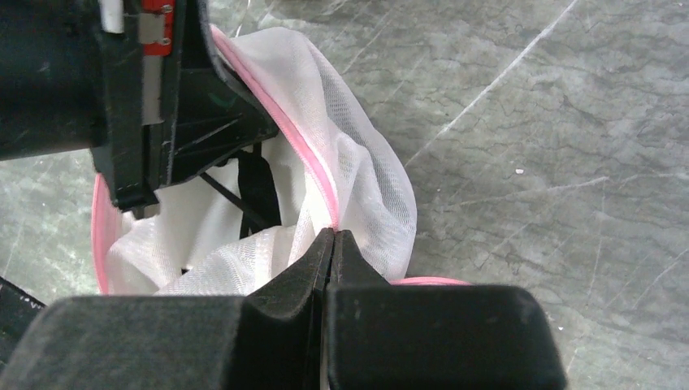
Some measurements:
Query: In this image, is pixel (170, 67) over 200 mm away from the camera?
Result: no
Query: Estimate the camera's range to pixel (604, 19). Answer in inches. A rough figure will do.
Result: 8 in
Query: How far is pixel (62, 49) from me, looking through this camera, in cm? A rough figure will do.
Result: 10 cm
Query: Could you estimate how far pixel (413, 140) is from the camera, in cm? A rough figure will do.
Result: 22 cm
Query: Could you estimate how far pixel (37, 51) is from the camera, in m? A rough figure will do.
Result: 0.10 m
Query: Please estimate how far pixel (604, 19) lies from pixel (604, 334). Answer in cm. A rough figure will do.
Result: 18 cm
